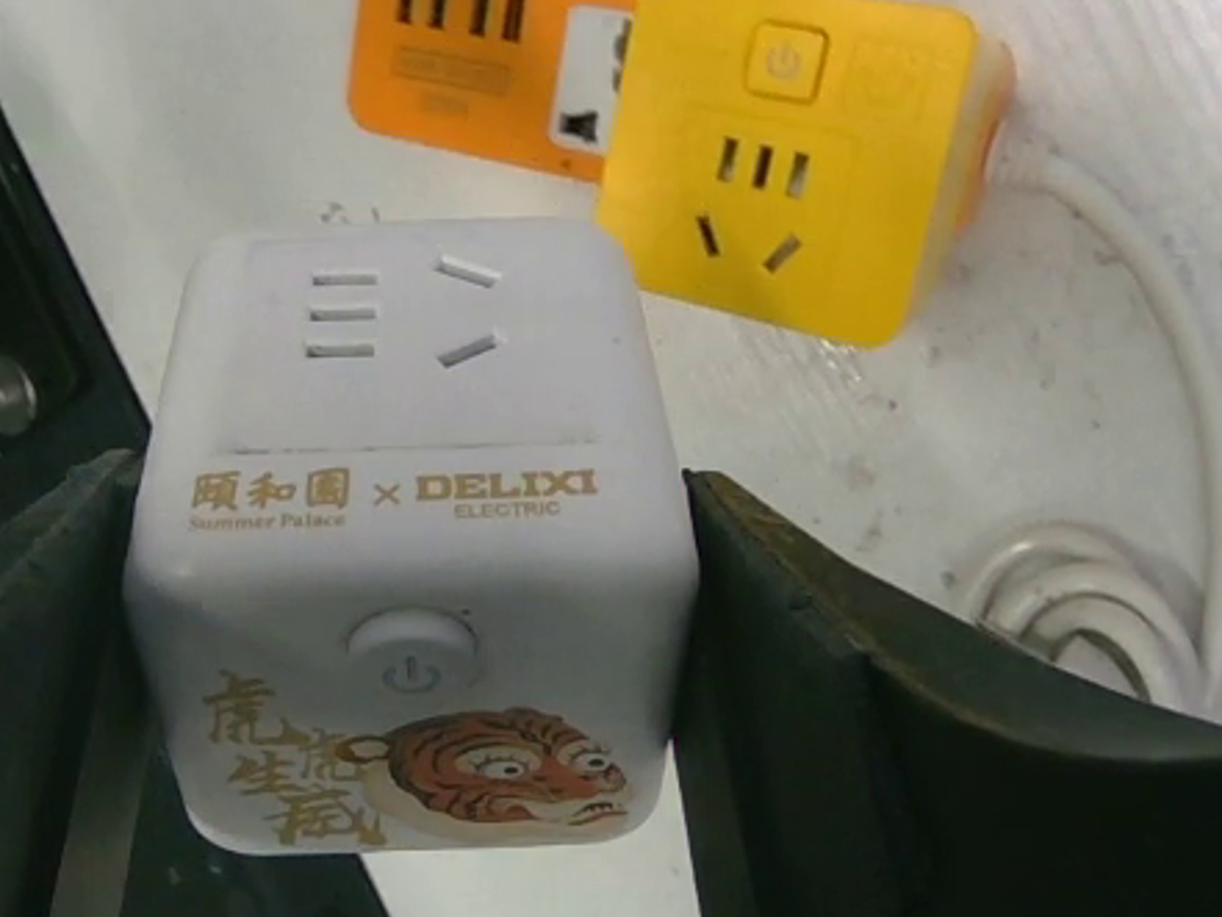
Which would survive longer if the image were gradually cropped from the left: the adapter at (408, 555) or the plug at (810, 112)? the plug
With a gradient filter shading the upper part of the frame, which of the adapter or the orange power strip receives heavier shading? the orange power strip
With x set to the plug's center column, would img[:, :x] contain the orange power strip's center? yes
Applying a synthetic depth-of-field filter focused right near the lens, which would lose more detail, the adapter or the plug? the plug
